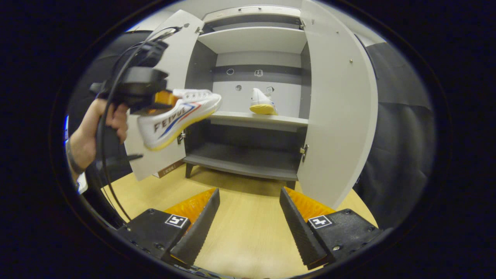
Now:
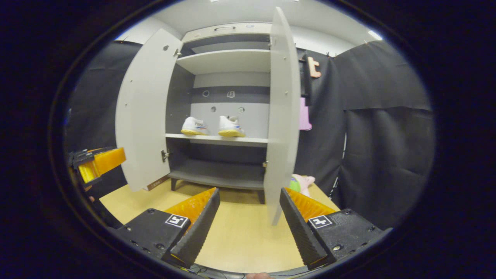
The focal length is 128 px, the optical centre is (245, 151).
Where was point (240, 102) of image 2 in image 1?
[269, 81]
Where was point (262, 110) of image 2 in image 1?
[293, 91]
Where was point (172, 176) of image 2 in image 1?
[188, 161]
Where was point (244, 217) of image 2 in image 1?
[270, 211]
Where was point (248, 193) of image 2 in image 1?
[273, 184]
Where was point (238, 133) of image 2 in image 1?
[273, 110]
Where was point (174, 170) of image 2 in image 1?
[191, 154]
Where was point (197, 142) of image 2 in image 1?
[218, 123]
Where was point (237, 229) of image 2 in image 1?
[261, 225]
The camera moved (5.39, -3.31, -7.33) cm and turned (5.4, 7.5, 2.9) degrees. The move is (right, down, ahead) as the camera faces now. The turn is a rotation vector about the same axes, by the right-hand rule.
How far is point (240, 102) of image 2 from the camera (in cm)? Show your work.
Same point in image 1: (269, 81)
Lens distortion: too large to triangulate
Estimated depth ≈ 66.3 cm
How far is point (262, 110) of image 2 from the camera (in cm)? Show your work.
Same point in image 1: (293, 91)
Lens distortion: too large to triangulate
Estimated depth ≈ 66.1 cm
